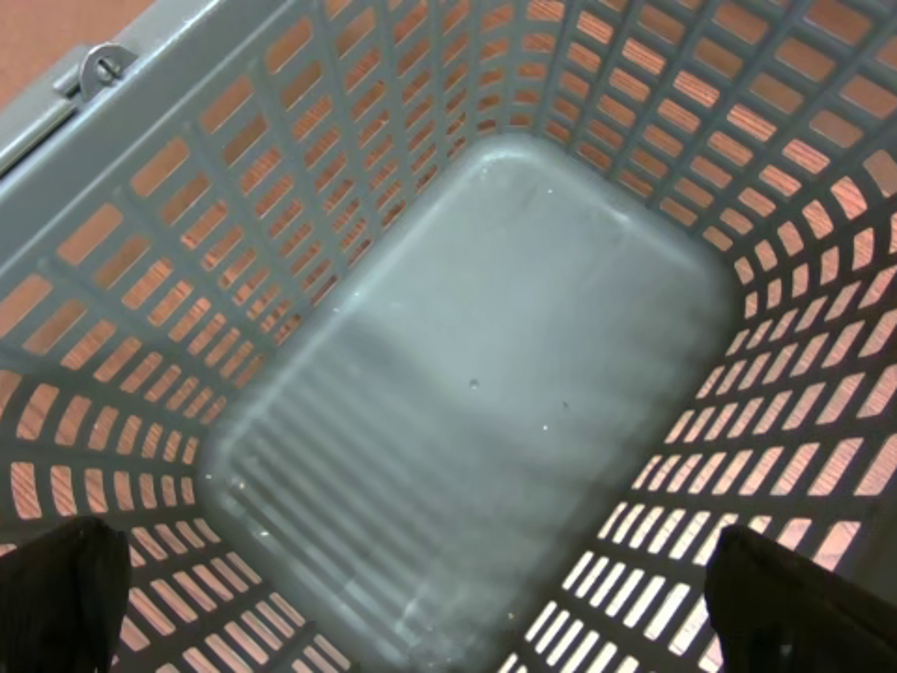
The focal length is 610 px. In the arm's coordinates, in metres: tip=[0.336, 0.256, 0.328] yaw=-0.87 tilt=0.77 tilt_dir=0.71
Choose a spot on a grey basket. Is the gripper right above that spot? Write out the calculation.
Grey basket: pixel (419, 451)
Going straight down, the gripper lands at: (410, 537)
Gap right in the image: about 0.005 m
Gap up in the image: about 0.051 m
Image right, in the arm's axes = (cos(yaw), sin(yaw)) = (cos(-0.87), sin(-0.87)) = (0.645, -0.764)
Image up, in the arm's axes = (-sin(yaw), cos(yaw)) = (0.764, 0.645)
Move = gap right * image right + gap up * image up = 0.005 * (0.645, -0.764) + 0.051 * (0.764, 0.645) = (0.042, 0.029) m
New position = tip + move = (0.336, 0.256) + (0.042, 0.029) = (0.378, 0.285) m
Length of the move = sqrt(0.042^2 + 0.029^2) = 0.051 m
Lined up (within 0.02 m)? 0.051 >= 0.02, so no
